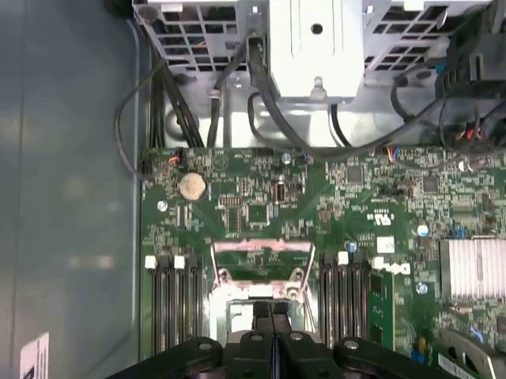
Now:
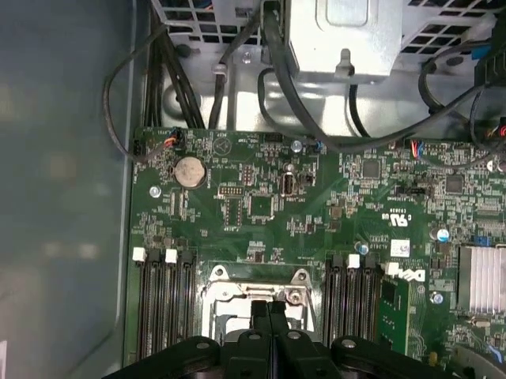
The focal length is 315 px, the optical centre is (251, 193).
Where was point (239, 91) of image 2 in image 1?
[233, 112]
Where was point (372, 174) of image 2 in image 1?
[356, 180]
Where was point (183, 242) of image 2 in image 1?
[189, 250]
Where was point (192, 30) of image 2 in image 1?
[188, 62]
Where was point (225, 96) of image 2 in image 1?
[221, 117]
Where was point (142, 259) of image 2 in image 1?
[154, 266]
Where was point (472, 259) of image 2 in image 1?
[450, 250]
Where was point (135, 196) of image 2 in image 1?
[144, 211]
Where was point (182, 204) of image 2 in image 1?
[186, 215]
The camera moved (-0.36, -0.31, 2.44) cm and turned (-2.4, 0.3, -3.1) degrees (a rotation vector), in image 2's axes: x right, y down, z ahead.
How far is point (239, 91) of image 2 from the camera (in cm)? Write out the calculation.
Same point in image 1: (233, 112)
Lens distortion: small
Without the rotation = (233, 112) rotated by (2.4, -0.3, 3.1) degrees = (236, 97)
Disparity in y = 97 - 91 = 6 px, too small to triangulate
Estimated depth ≈ 22.9 cm
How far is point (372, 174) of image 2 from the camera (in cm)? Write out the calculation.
Same point in image 1: (356, 180)
Lens distortion: small
Without the rotation = (356, 180) rotated by (2.4, -0.3, 3.1) degrees = (355, 172)
Disparity in x = 355 - 372 = -17 px
Pixels from centre = 355 - 251 = 104 px
Depth = (focal length * move right - pixels from centre * move ahead) / disparity = (315 * (-0.36) - 104 * 2.44) / (-17) = (-113.4 - 253.76) / (-17) = -367.16 / (-17) = 21.6 cm
